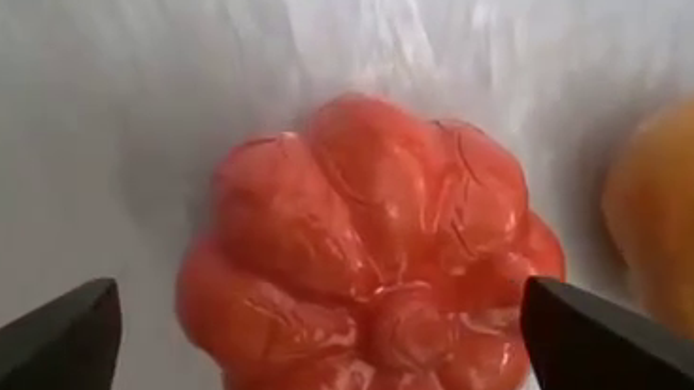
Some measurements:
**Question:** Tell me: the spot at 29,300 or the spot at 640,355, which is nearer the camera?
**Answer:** The spot at 640,355.

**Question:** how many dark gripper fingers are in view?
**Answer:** There are two gripper fingers in view.

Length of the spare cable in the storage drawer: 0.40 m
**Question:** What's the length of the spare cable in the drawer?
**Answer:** 0.40 m

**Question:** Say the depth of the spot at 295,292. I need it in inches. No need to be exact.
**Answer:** About 5 inches from the camera.

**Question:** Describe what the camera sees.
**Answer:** A shiny red, lobed, pumpkin-like object sits on a pale surface between two dark gripper fingers, with part of an orange-yellow object at the right edge.

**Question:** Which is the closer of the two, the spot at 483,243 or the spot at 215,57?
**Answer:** The spot at 483,243.

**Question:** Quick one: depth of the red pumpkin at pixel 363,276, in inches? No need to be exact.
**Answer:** Looks like 5 inches.

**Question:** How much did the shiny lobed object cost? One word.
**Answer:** Unknown

